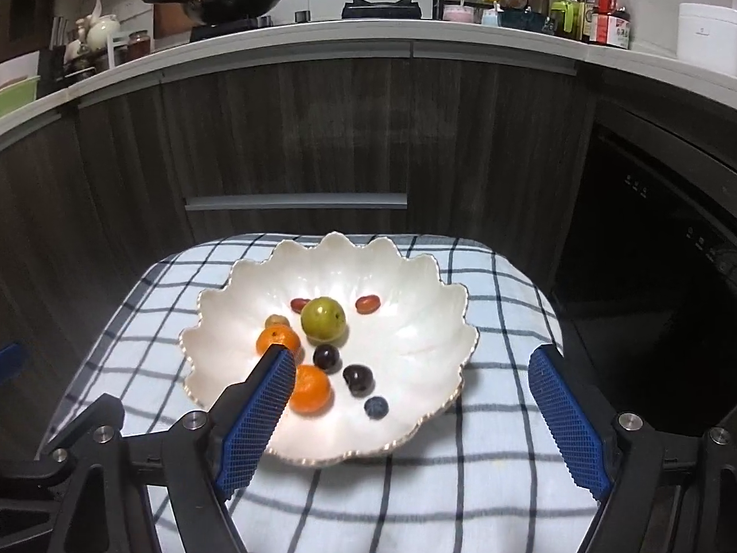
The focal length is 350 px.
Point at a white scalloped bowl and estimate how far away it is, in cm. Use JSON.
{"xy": [418, 341], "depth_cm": 36.4}
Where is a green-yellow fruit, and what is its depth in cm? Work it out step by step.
Location: (322, 316)
Endpoints: (323, 297), (323, 342)
Apparent span = 342 - 297 = 45 px
True span ≈ 4.7 cm
Distance from the camera = focal length × true span / apparent span = 350 × 4.7 / 45 = 36.6 cm
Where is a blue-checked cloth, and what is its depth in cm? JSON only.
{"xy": [478, 510], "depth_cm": 21.8}
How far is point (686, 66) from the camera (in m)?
0.323
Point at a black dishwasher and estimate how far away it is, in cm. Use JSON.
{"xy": [689, 277], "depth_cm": 39.9}
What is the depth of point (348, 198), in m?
0.800
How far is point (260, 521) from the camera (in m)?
0.199
